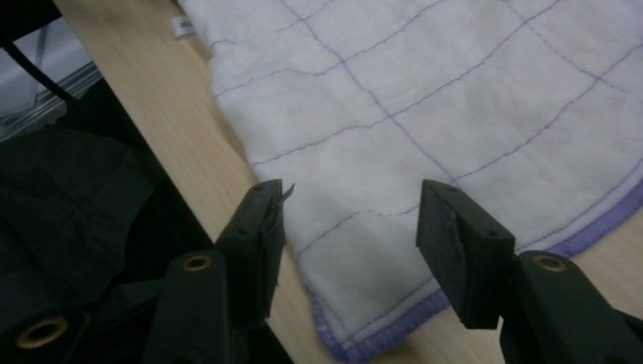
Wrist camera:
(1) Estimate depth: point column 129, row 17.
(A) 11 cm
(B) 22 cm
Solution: (B) 22 cm
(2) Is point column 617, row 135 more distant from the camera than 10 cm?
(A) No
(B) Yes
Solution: (B) Yes
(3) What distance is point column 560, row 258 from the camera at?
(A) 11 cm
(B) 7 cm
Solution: (B) 7 cm
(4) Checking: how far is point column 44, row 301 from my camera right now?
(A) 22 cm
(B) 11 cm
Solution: (A) 22 cm
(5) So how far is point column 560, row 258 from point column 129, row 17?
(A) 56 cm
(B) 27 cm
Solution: (B) 27 cm
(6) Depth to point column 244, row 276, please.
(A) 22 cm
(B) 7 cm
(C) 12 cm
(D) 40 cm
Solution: (B) 7 cm
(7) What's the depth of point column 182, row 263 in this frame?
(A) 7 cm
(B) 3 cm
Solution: (A) 7 cm
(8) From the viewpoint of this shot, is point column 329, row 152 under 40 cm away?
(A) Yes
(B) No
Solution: (A) Yes
